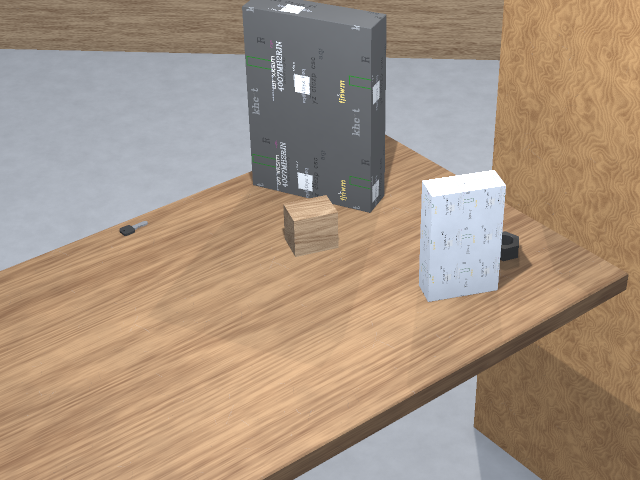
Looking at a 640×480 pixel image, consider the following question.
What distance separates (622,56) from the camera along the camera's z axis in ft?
6.035

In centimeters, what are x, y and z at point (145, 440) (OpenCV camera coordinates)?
(-19.6, 22.5, 130.9)

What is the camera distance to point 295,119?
1662 mm

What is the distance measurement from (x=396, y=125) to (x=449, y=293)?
2249 millimetres

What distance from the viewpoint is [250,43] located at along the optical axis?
162.8 centimetres

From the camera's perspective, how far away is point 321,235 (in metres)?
1.598

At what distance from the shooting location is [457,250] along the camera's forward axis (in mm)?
1476

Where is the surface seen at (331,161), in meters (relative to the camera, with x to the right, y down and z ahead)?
(0.017, -0.113, 1.673)

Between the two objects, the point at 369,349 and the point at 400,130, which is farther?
the point at 400,130

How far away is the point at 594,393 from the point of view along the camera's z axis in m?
2.191

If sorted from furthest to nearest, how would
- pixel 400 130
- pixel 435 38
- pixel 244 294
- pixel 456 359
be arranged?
pixel 435 38 → pixel 400 130 → pixel 244 294 → pixel 456 359

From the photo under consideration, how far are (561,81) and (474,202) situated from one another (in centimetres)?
60.9

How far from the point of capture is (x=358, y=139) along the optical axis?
163.2 cm

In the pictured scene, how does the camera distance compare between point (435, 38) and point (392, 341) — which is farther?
point (435, 38)

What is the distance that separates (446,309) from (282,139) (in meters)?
0.374

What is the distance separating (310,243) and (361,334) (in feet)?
0.629

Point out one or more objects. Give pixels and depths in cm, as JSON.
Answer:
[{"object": "block", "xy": [310, 225], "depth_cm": 158.3}]

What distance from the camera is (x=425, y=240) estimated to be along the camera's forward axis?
1.478 m
